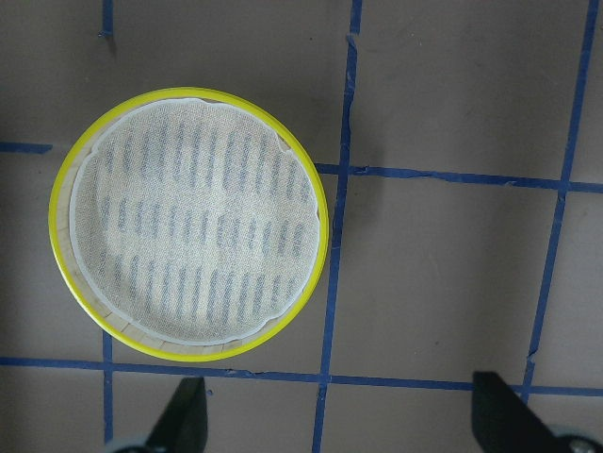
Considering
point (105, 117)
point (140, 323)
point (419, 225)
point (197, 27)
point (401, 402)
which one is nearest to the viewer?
point (105, 117)

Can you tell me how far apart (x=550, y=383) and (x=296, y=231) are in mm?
361

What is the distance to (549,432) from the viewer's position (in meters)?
0.113

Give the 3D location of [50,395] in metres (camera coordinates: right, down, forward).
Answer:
(-0.294, 0.197, 0.495)

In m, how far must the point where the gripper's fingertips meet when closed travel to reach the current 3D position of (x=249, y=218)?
0.248

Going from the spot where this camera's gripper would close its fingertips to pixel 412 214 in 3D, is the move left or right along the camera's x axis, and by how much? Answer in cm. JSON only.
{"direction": "right", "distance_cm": 10.1}

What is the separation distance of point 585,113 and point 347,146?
24.9 centimetres

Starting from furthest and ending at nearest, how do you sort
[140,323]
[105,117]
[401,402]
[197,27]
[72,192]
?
[401,402], [197,27], [140,323], [72,192], [105,117]

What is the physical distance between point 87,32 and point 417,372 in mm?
500

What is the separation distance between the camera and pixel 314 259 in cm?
38.0

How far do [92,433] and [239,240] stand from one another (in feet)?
1.041

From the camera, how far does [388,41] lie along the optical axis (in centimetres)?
43.2

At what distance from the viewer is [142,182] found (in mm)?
380

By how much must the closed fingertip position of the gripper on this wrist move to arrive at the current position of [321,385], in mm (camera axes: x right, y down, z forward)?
(6, 125, 339)

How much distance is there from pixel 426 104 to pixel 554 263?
226 millimetres

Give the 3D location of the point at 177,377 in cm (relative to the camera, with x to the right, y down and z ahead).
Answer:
(-14.7, 17.4, 49.4)

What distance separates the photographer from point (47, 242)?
463mm

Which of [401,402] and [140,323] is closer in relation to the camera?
[140,323]

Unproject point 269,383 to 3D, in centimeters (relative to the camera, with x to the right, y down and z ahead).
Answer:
(-4.3, 18.2, 49.7)

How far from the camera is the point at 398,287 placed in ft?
1.572

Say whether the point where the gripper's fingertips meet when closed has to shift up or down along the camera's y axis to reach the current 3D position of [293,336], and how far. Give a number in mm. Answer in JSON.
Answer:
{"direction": "down", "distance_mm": 66}

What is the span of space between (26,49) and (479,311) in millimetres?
545

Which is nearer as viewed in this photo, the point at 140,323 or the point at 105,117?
the point at 105,117

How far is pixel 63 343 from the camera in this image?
0.483 meters

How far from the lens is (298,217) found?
15.37 inches

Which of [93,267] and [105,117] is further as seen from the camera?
[93,267]

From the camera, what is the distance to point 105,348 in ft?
1.593
